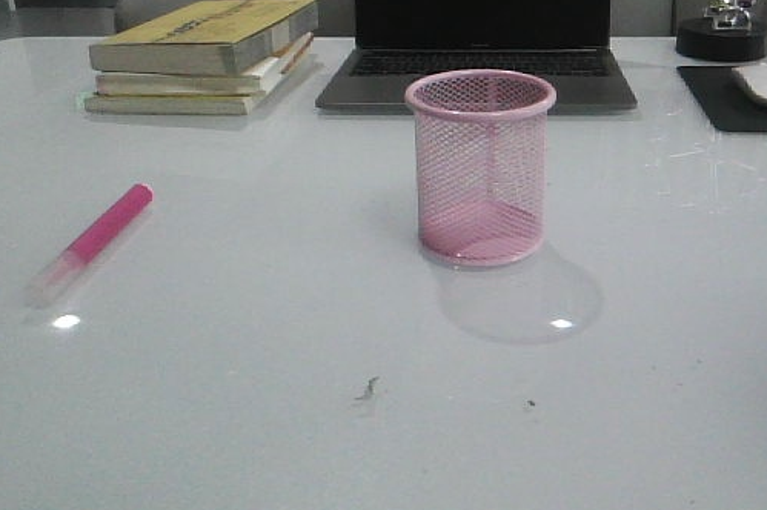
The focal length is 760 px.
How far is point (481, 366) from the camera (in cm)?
37.6
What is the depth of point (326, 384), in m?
0.363
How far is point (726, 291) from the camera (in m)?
0.436
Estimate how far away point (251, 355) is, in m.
0.383
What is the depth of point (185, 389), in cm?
36.0
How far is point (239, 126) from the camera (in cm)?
70.4
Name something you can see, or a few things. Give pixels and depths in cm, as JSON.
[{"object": "pink highlighter pen", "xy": [140, 194], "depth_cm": 52.0}, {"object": "pink mesh pen holder", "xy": [481, 134], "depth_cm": 41.9}, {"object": "middle white book", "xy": [263, 76], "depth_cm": 71.9}, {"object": "bottom pale book", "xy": [109, 103], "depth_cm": 71.3}, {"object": "top yellow book", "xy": [169, 36], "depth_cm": 75.8}]
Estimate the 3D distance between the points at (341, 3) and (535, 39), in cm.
47.2
